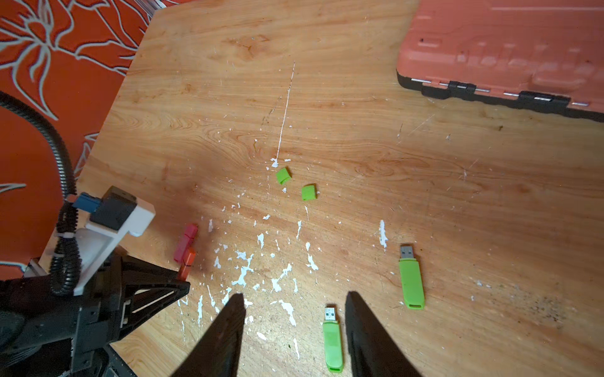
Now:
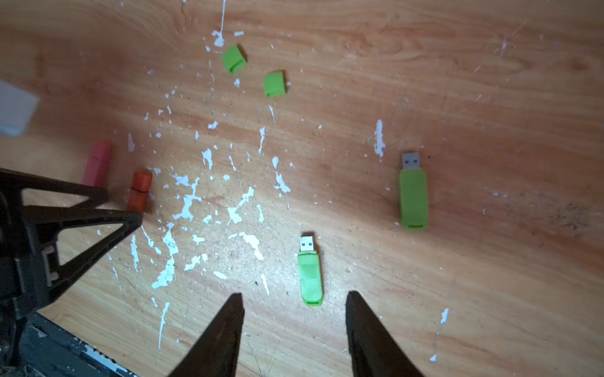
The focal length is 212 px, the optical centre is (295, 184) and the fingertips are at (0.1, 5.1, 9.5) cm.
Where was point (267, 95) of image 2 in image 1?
[303, 199]
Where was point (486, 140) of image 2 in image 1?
[464, 239]
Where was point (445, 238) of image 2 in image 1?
[442, 320]
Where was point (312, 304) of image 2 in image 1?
[334, 370]
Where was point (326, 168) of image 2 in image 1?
[344, 253]
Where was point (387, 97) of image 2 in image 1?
[386, 205]
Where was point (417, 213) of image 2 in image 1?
[416, 294]
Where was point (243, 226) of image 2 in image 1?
[282, 294]
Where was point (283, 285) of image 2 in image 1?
[311, 351]
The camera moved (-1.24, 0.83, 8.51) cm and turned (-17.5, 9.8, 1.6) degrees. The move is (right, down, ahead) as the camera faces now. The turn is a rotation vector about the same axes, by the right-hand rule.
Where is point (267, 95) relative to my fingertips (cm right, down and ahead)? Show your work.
Match in image 1: (303, 199)
Lens distortion: small, but non-square pixels can throw off triangulation
Estimated depth: about 19.1 cm
Right of the camera: about -2.5 cm
Down from the camera: about -7.5 cm
From the fingertips = (right, down, depth) - fingertips = (-2.5, -7.5, 19.1) - (0.1, 5.1, 9.5) = (-2.6, -12.6, 9.6) cm
Between the fingers? no
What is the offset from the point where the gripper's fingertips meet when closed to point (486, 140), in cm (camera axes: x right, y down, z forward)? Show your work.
Match in image 1: (464, 239)
Lens distortion: small
Corrected for the turn = (464, 239) rotated by (17.5, -9.8, -1.6) degrees = (408, 167)
Parallax in x = 408 - 486 = -78 px
Pixels from centre = 408 - 295 = 113 px
Depth = (focal length * move right - pixels from centre * move ahead) / parallax = (212 * (-1.24) - 113 * 8.51) / (-78) = (-262.88 - 961.63) / (-78) = -1224.51 / (-78) = 15.7 cm
Right of the camera: about 14.2 cm
Down from the camera: about -3.0 cm
From the fingertips = (right, down, depth) - fingertips = (14.2, -3.0, 15.7) - (0.1, 5.1, 9.5) = (14.1, -8.1, 6.2) cm
Between the fingers? no
